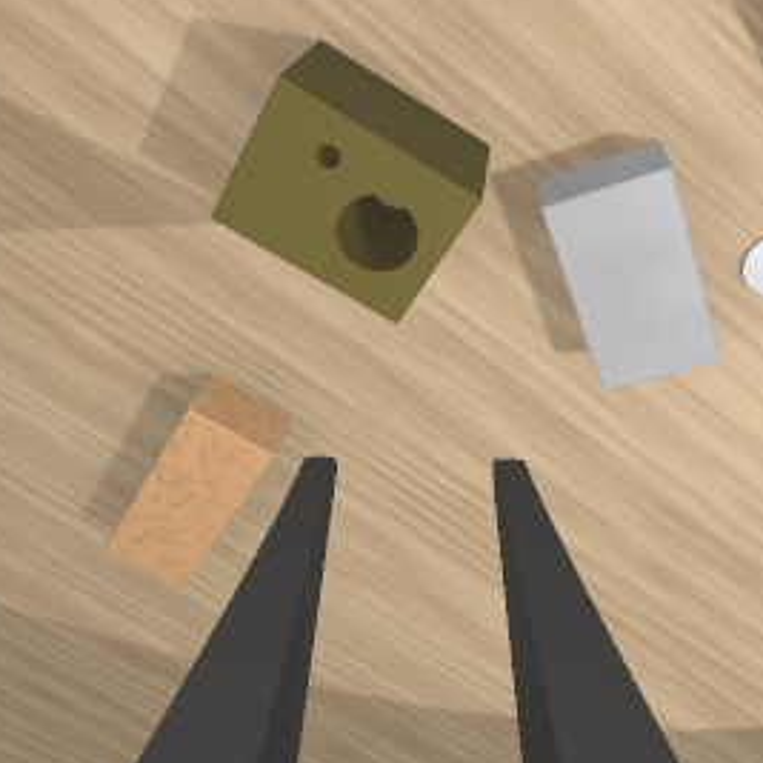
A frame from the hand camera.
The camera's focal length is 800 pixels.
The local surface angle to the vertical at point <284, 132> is 90°.
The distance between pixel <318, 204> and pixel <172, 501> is 168 millimeters.
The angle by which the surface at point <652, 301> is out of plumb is 90°.
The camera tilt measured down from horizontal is 54°.
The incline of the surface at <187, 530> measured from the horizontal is 0°.
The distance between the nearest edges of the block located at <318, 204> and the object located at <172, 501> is 94 millimeters.
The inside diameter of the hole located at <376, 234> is 25 millimeters.
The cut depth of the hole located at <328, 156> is 8 millimeters.
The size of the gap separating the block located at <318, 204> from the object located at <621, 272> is 21 millimeters.
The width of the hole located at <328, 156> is 7 millimeters.
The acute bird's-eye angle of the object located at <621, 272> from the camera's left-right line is 67°.
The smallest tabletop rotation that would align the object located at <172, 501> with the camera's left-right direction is 59°.
